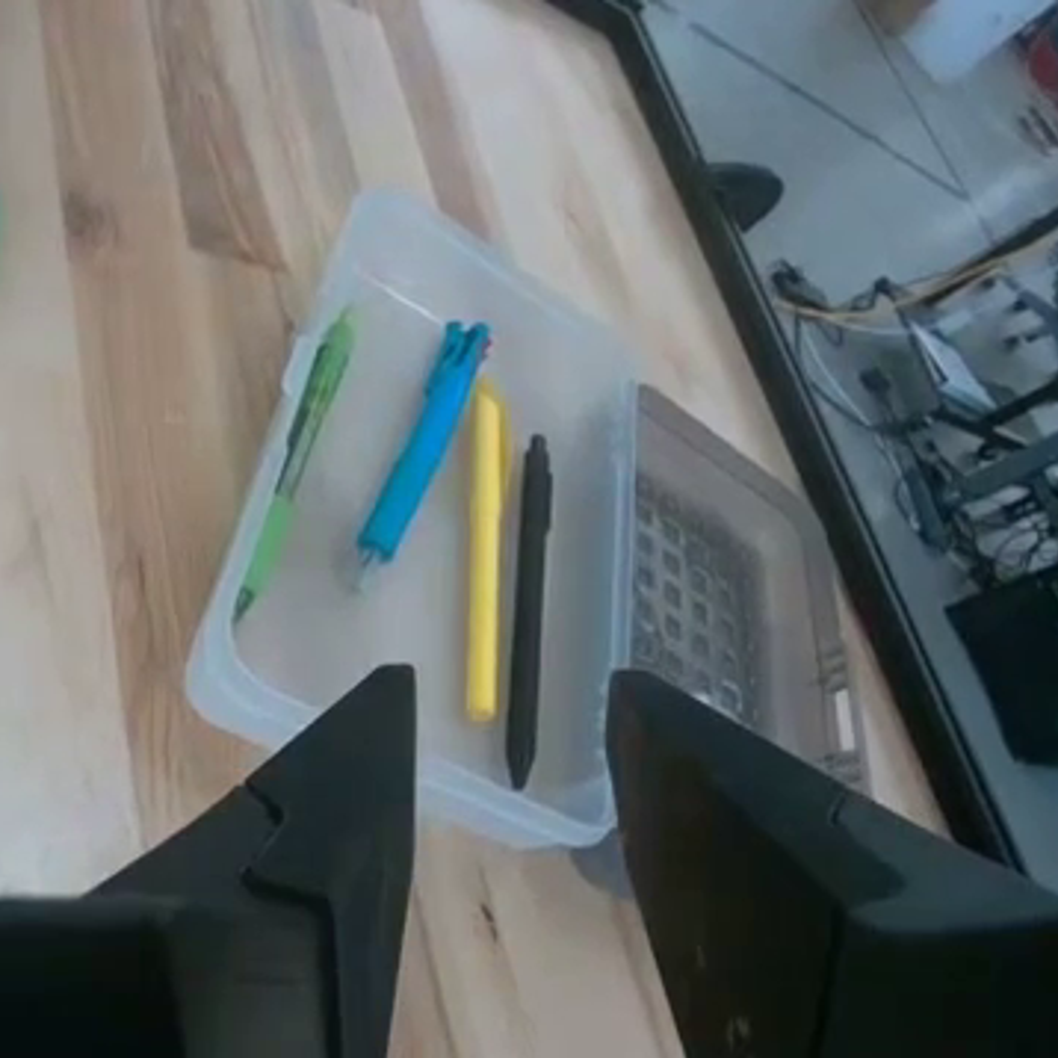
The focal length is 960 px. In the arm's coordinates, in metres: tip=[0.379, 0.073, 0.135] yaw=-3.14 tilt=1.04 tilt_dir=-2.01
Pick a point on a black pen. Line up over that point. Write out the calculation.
Black pen: pixel (536, 477)
Where the gripper would land: (72, 900)
Error right in the image ≈ 0.143 m
Error up in the image ≈ 0.167 m
Image right, in the arm's axes = (cos(yaw), sin(yaw)) = (cos(-3.14), sin(-3.14)) = (-1.000, -0.002)
Image up, in the arm's axes = (-sin(yaw), cos(yaw)) = (0.002, -1.000)
Move = error right · image right + error up · image up = 0.143 · (-1.000, -0.002) + 0.167 · (0.002, -1.000) = (-0.143, -0.167) m
Goal = tip + move = (0.379, 0.073) + (-0.143, -0.167) = (0.236, -0.094) m
Distance to move = √((-0.143)² + (-0.167)²) = 0.220 m
Lined up to begin with (within 0.02 m)? 0.220 ≥ 0.02, so no
